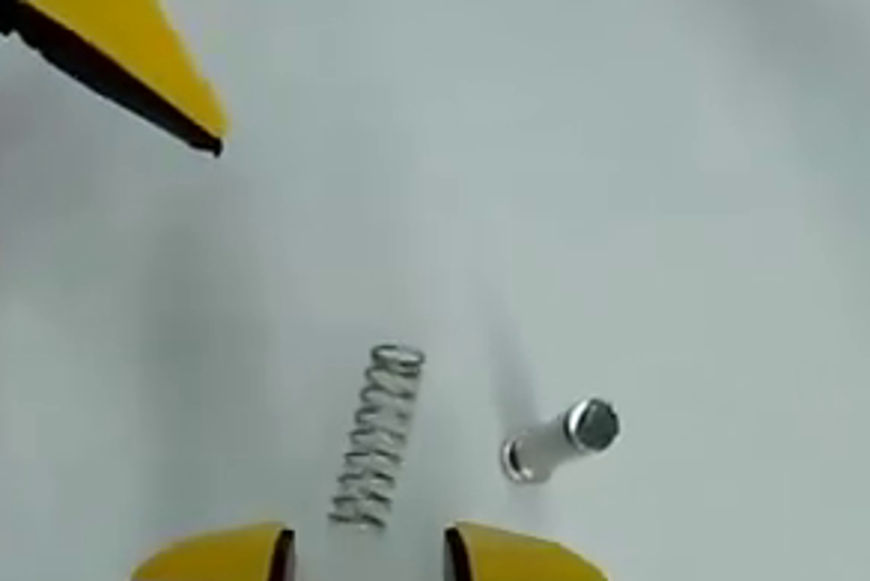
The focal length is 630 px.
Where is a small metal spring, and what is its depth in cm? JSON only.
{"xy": [391, 385], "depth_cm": 18.1}
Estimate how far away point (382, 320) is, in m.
0.19
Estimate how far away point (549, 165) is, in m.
0.21
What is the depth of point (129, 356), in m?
0.19
